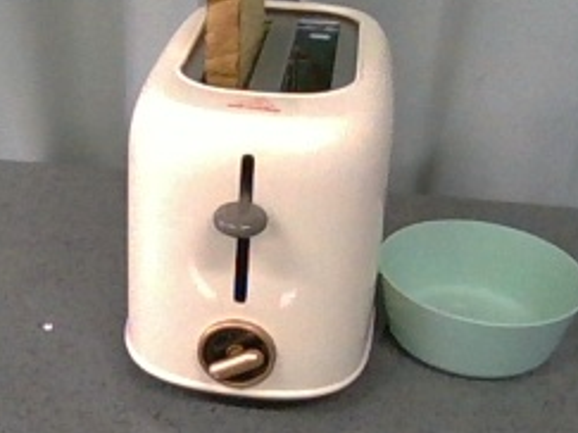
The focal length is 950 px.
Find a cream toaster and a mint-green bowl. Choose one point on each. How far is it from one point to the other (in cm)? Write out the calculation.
Cream toaster: at (260, 182), depth ≈ 42.9 cm
Mint-green bowl: at (481, 298), depth ≈ 59.8 cm
Difference across the image ≈ 16.1 cm
Depth difference = 59.8 − 42.9 = 16.9 cm
Distance = √(difference across the image² + depth difference²) = √(16.1² + 16.9²) = 23.3 cm
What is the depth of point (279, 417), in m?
0.501
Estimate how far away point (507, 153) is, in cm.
72.1
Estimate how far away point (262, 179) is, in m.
0.428
